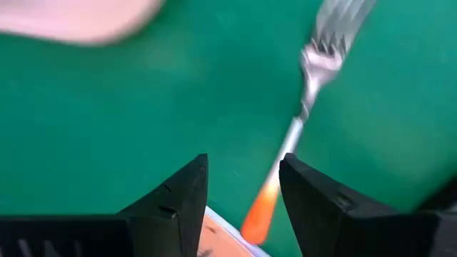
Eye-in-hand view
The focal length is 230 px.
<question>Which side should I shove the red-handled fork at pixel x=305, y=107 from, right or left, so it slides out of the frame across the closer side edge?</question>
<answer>left</answer>
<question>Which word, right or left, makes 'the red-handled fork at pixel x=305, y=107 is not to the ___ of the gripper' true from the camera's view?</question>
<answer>left</answer>
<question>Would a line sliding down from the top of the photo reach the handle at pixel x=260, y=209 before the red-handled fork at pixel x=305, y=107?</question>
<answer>no</answer>
